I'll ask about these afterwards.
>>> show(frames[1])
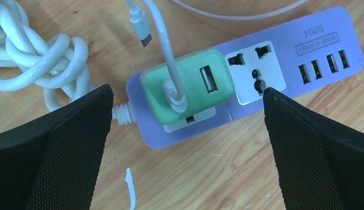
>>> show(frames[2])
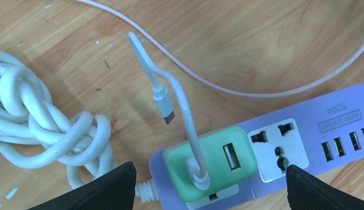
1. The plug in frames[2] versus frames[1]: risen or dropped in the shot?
dropped
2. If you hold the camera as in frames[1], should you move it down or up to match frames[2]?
up
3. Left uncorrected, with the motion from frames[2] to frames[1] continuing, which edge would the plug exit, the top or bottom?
top
